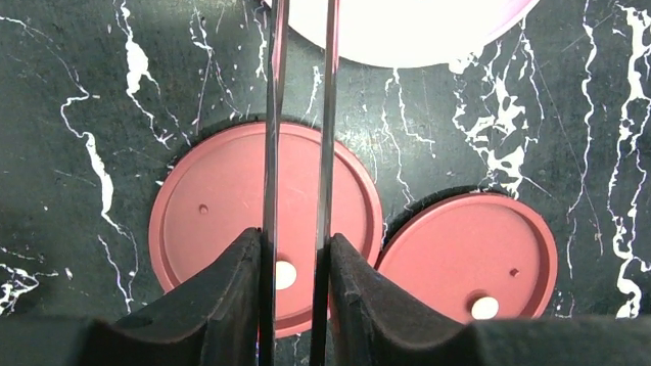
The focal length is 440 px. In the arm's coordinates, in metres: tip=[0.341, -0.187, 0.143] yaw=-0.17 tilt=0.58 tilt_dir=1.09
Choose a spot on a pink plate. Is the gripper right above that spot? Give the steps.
Pink plate: at (403, 30)
Spot straight below the gripper: (255, 151)
Offset right in the image ≈ 0.083 m
Offset up in the image ≈ 0.069 m
Image right, in the arm's axes = (cos(yaw), sin(yaw)) = (cos(-0.17), sin(-0.17)) = (0.986, -0.169)
Image up, in the arm's axes = (-sin(yaw), cos(yaw)) = (0.169, 0.986)
Move = offset right * image right + offset up * image up = 0.083 * (0.986, -0.169) + 0.069 * (0.169, 0.986) = (0.093, 0.054) m
Goal = tip + move = (0.341, -0.187) + (0.093, 0.054) = (0.434, -0.133) m
Distance to move = sqrt(0.093^2 + 0.054^2) = 0.108 m
Lined up (within 0.02 m)? 0.108 >= 0.02, so no
